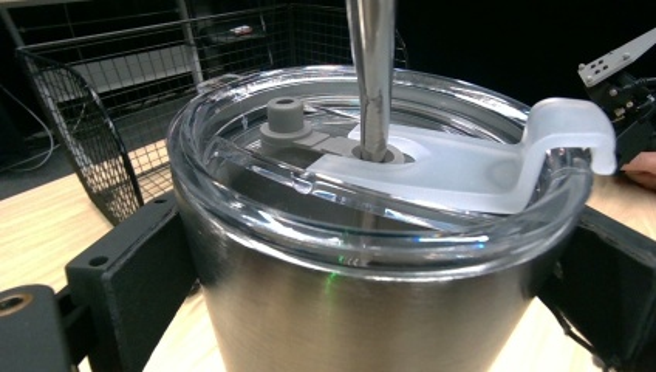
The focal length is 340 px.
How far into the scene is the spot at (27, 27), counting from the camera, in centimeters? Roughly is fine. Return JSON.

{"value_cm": 141}

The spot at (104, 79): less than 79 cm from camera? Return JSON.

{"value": false}

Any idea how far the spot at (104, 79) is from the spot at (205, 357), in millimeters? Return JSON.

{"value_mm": 1889}

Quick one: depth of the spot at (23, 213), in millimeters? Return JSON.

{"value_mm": 357}

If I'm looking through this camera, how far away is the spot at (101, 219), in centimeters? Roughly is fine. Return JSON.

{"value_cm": 35}

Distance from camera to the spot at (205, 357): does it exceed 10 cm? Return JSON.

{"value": true}

